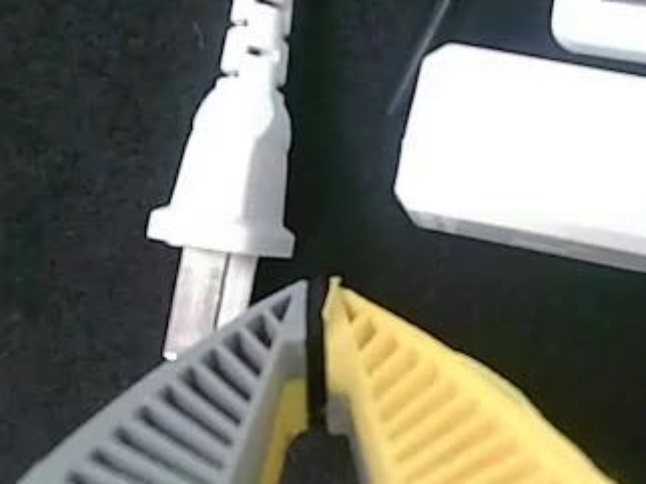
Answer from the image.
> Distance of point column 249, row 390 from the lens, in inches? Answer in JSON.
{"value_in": 4.3}
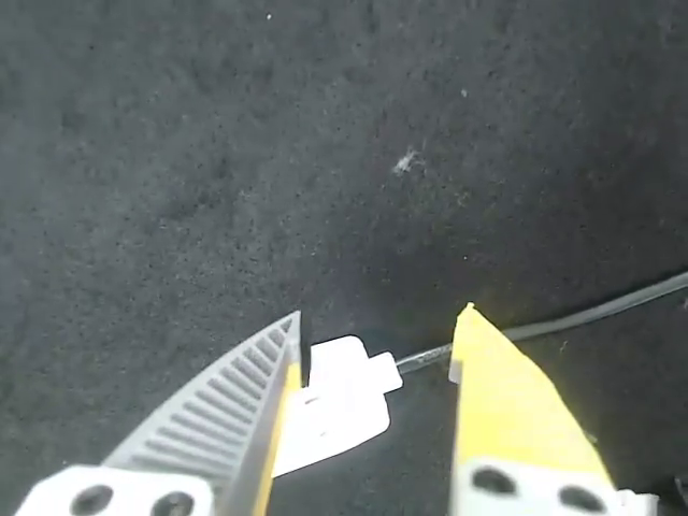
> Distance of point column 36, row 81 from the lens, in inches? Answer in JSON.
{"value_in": 5.4}
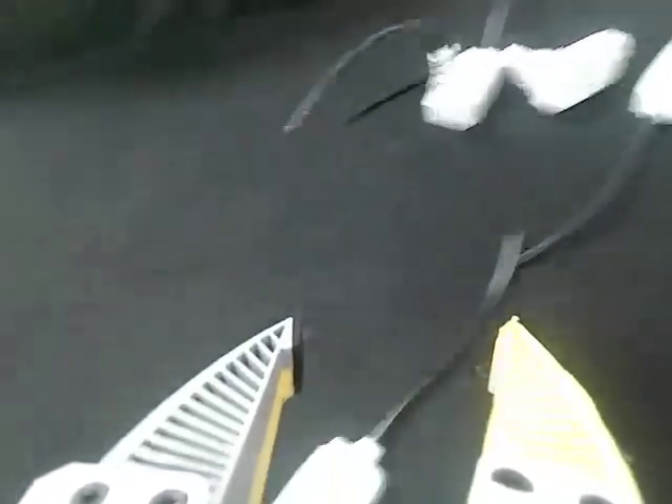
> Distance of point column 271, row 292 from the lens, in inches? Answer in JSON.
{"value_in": 10.3}
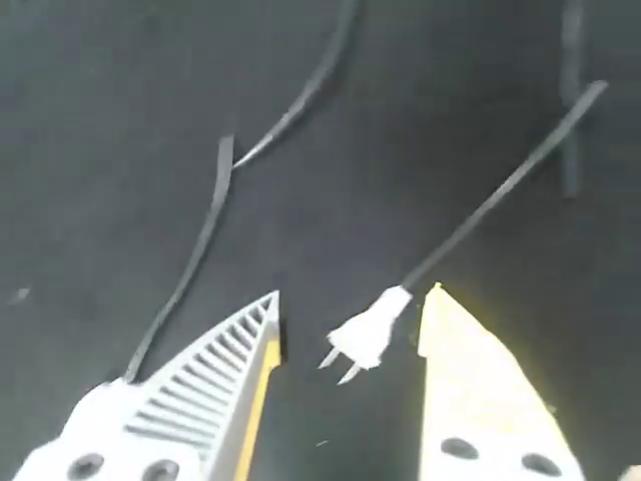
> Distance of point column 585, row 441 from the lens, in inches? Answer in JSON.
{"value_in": 9.4}
